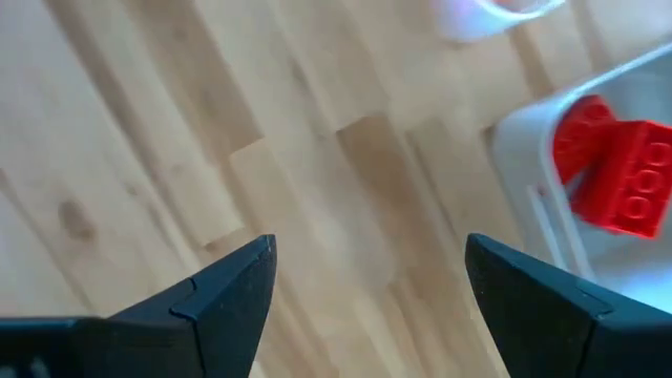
Cropping in from just one edge, from which edge, top or bottom, would the red block at column 622, row 198 survive longer than the red studded plastic brick at column 582, row 130?
top

Sweeping your gaze up the frame from its lower edge, which would you notice first, the red block at column 622, row 198 or the red studded plastic brick at column 582, row 130?
the red block

